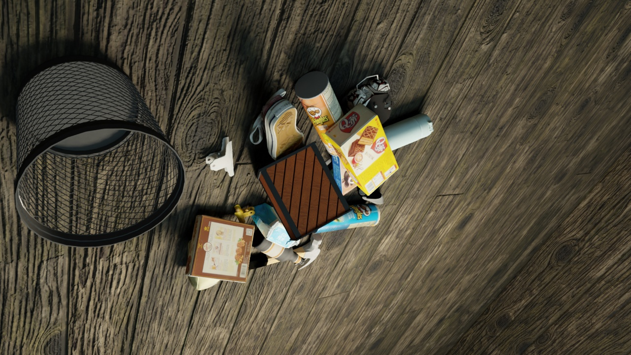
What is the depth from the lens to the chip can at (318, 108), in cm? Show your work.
Edges: (296, 82), (336, 155)
Actual span across the view: about 18.9 cm
Span in pixels = sqrt((336 - 296)^2 + (155 - 82)^2) = 83 px
Focal length: about 450 px
Distance = focal length * actual span / span in pixels = 450 * 18.9 / 83 = 102.5 cm
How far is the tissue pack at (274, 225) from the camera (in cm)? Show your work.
Edges: (255, 205), (289, 248)
Actual span across the view: about 14.2 cm
Span in pixels = sqrt((289 - 255)^2 + (248 - 205)^2) = 55 px
Distance = focal length * actual span / span in pixels = 450 * 14.2 / 55 = 116.2 cm
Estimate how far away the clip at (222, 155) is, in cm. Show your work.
Edges: (228, 137), (228, 175)
Actual span across the view: about 8.4 cm
Span in pixels = 175 - 137 = 38 px
Distance = focal length * actual span / span in pixels = 450 * 8.4 / 38 = 99.5 cm
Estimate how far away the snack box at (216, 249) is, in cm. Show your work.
Edges: (224, 219), (215, 279)
Actual span across the view: about 14.5 cm
Span in pixels = sqrt((224 - 215)^2 + (279 - 219)^2) = 61 px
Distance = focal length * actual span / span in pixels = 450 * 14.5 / 61 = 107.0 cm
